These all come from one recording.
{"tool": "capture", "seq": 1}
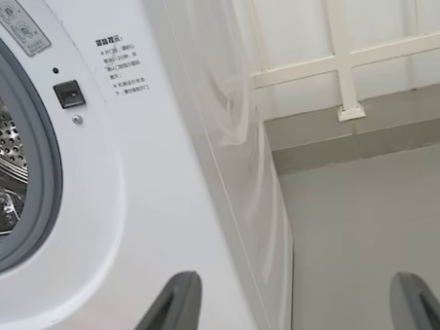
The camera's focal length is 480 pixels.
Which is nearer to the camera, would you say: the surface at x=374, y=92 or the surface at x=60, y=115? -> The surface at x=60, y=115
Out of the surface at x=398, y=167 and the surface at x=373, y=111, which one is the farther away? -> The surface at x=373, y=111
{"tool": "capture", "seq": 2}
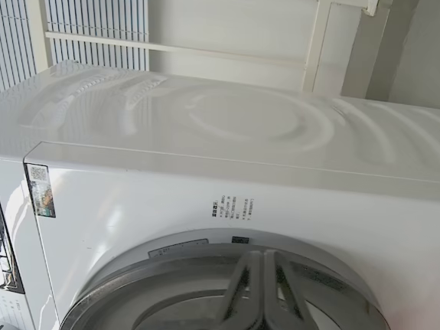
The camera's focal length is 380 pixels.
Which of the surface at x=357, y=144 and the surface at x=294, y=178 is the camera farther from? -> The surface at x=357, y=144
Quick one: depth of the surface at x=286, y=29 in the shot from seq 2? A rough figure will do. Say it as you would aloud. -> One hundred twenty-nine centimetres
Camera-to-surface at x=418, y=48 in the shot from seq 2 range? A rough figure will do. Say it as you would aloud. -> One hundred centimetres
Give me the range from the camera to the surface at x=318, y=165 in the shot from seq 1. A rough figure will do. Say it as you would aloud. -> One hundred twenty-seven centimetres
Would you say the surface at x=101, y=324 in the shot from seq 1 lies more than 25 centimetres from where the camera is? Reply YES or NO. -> YES
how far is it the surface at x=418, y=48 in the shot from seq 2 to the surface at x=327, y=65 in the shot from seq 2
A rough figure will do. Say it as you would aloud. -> Thirty-seven centimetres
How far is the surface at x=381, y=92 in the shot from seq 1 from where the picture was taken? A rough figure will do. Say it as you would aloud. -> One hundred forty-two centimetres
